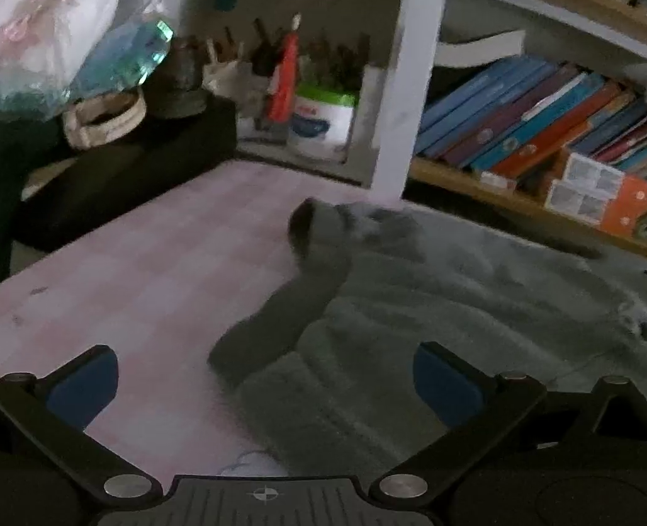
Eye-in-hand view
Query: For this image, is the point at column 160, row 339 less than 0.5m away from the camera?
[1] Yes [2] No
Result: 1
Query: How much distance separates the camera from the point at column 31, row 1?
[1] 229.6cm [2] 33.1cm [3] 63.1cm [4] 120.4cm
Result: 2
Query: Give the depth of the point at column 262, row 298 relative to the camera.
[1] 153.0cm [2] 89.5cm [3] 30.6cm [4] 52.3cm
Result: 3
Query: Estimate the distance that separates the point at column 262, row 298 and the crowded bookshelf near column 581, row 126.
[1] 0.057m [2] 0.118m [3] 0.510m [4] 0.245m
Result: 3
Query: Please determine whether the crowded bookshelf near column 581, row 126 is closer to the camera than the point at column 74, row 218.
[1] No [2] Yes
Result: 1
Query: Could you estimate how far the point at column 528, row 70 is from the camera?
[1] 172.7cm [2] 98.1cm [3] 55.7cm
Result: 3
